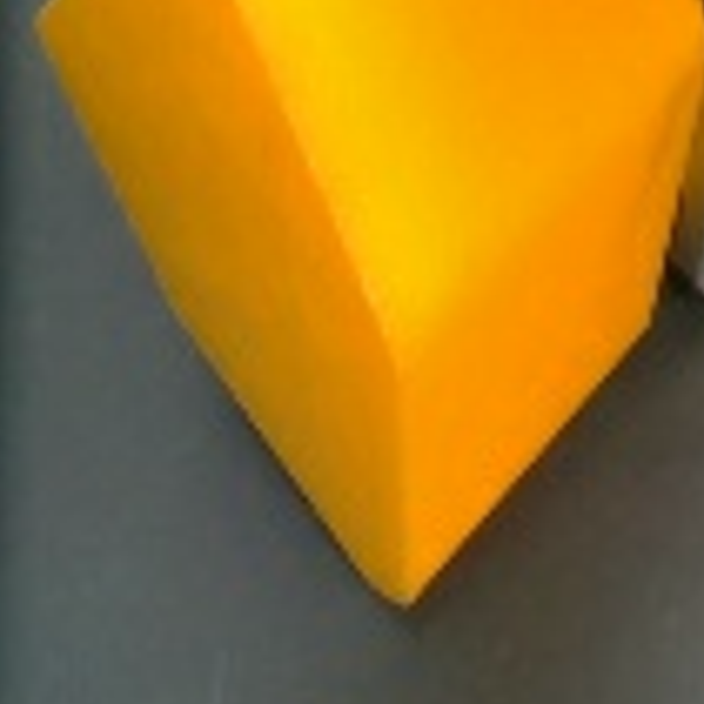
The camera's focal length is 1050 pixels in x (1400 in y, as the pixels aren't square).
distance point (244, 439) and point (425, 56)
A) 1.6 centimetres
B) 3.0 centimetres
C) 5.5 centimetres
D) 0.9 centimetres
C
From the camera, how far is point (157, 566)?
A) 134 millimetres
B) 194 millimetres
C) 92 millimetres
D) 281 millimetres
A
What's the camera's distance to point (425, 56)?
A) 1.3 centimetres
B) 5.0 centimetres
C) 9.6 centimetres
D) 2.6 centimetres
C
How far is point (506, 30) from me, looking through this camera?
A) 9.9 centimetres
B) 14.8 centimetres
A
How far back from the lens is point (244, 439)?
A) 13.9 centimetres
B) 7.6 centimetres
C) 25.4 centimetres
A
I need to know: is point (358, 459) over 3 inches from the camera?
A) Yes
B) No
A
